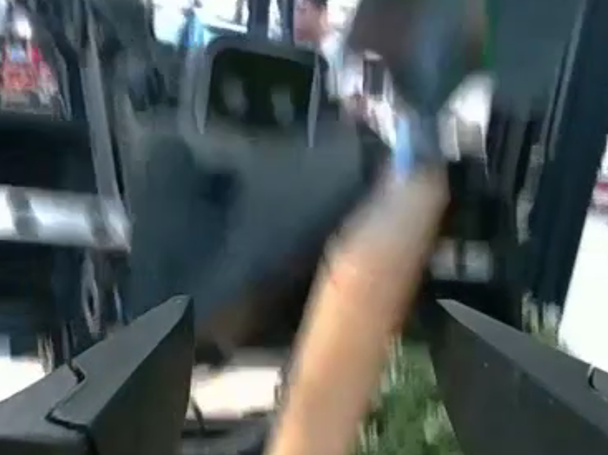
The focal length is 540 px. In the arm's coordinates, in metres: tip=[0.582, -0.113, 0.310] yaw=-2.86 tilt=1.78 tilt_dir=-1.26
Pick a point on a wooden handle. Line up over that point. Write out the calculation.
Wooden handle: at (371, 268)
Where the gripper would land: (316, 331)
Offset right in the picture ≈ 0.009 m
Offset up in the picture ≈ -0.004 m
Picture right, in the arm's axes = (cos(yaw), sin(yaw)) = (cos(-2.86), sin(-2.86)) = (-0.961, -0.278)
Picture up, in the arm's axes = (-sin(yaw), cos(yaw)) = (0.278, -0.961)
Move = offset right × picture right + offset up × picture up = 0.009 × (-0.961, -0.278) + (-0.004) × (0.278, -0.961) = (-0.010, 0.001) m
Goal = tip + move = (0.582, -0.113) + (-0.010, 0.001) = (0.572, -0.112) m
Length of the move = √((-0.010)² + 0.001²) = 0.010 m
Lined up to begin with (within 0.02 m)? 0.010 < 0.02, so yes
